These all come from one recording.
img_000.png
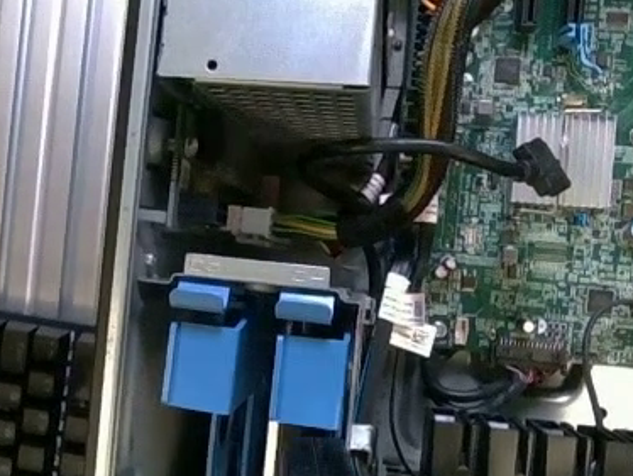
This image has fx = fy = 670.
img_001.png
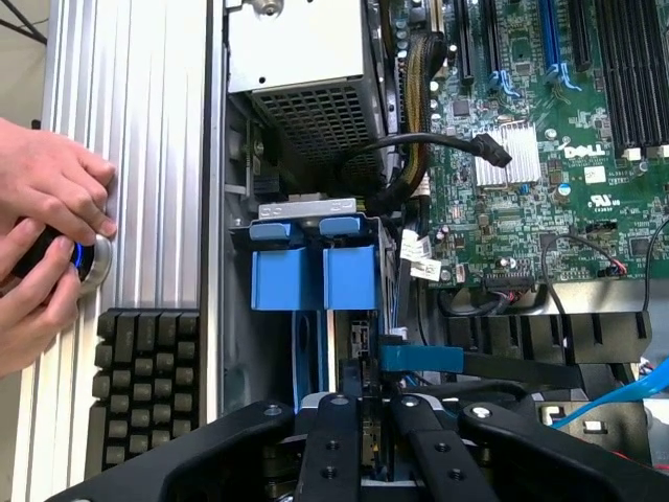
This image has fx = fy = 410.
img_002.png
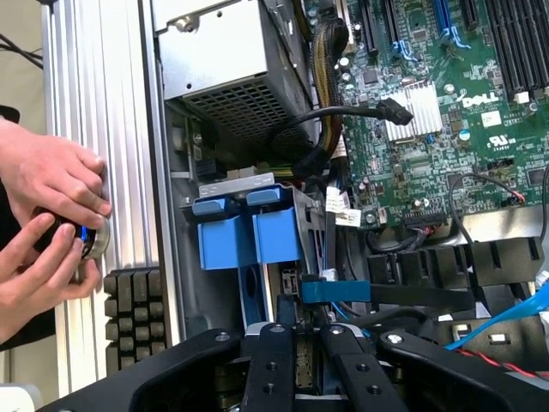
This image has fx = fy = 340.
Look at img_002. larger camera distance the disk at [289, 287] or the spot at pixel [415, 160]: The spot at pixel [415, 160]
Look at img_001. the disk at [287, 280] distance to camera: 0.177 m
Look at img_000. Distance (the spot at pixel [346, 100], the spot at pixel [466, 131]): 0.140 m
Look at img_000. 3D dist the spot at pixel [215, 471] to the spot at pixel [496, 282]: 0.167 m
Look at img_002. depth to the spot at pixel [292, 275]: 0.176 m
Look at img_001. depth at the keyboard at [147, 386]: 0.314 m
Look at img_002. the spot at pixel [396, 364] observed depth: 0.096 m
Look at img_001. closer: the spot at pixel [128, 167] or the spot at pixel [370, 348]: The spot at pixel [370, 348]
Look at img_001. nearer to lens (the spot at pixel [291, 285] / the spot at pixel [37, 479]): The spot at pixel [291, 285]
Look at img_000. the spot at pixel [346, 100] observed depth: 0.203 m
